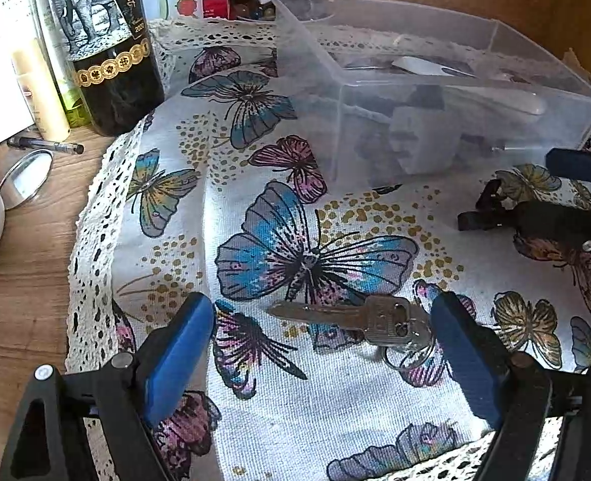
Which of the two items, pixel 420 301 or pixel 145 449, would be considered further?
pixel 420 301

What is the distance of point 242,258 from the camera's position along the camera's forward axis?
0.144m

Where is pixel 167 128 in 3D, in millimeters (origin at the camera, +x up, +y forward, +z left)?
(76, 197, 93)

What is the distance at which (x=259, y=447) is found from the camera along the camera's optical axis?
0.097m

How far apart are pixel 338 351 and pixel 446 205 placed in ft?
0.344

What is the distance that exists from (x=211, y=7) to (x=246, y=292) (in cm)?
24.3

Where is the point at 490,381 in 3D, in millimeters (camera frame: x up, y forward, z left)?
(-38, 63, -49)

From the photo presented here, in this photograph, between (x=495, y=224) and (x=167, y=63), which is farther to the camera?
(x=167, y=63)

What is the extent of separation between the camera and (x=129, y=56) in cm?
17.1

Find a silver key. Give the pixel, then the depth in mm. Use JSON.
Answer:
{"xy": [348, 319], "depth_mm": 129}

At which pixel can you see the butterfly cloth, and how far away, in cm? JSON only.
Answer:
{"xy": [273, 210], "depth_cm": 16.0}

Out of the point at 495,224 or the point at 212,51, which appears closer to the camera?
the point at 495,224

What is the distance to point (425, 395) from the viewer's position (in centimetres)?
10.9

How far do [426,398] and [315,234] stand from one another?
0.093 m

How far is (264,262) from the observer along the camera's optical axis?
14.5cm

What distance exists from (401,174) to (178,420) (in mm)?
167

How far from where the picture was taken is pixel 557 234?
3.97 inches

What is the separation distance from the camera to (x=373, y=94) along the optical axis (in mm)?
114

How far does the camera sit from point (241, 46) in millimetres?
240
